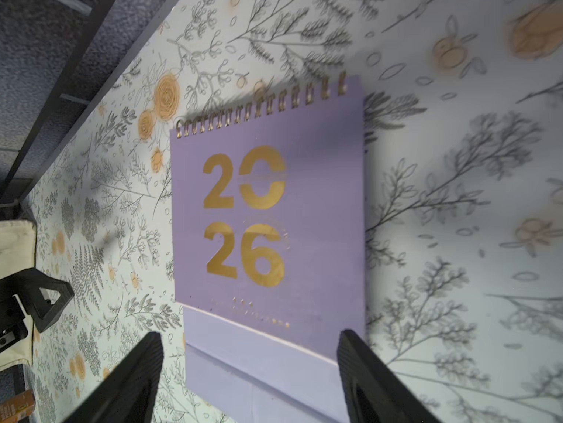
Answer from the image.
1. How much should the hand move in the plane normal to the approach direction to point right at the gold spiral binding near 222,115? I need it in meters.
Left by 0.018 m and up by 0.062 m
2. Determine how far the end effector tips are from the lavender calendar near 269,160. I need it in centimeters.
Approximately 9.1 cm
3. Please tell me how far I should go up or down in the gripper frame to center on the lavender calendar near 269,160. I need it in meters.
Up by 0.043 m
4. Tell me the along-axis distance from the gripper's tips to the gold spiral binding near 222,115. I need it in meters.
Approximately 0.113 m
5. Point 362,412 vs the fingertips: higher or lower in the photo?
Lower
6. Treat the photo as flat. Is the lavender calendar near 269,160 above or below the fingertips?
Above
